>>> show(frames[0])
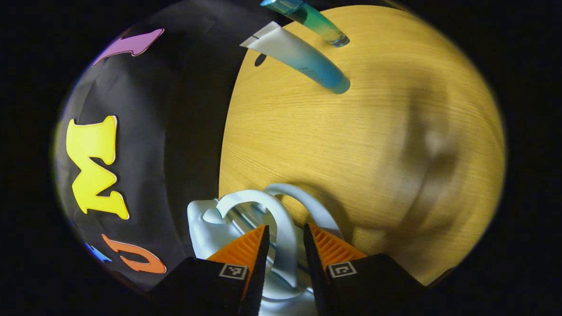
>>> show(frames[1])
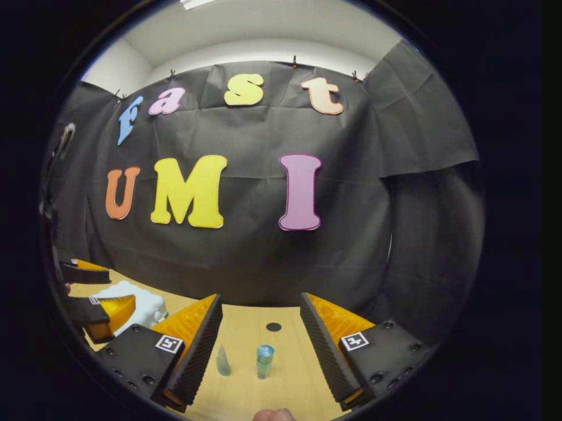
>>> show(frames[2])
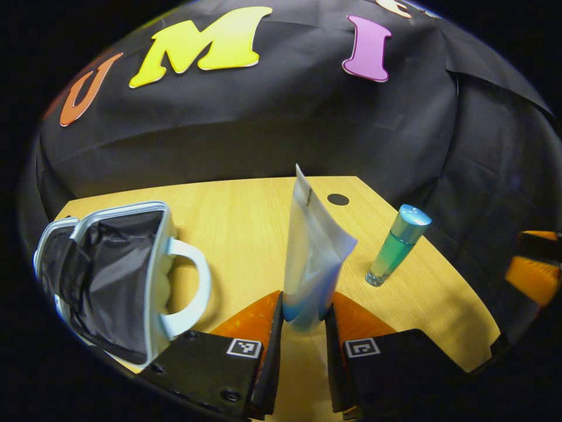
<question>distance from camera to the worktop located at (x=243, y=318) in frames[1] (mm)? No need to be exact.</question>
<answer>Maybe 633 mm.</answer>
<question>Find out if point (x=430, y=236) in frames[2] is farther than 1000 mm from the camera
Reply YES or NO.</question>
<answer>NO</answer>
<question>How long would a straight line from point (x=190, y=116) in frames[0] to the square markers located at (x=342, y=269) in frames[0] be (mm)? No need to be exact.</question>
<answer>433 mm or so.</answer>
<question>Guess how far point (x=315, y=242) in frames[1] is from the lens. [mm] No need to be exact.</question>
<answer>It's 764 mm away.</answer>
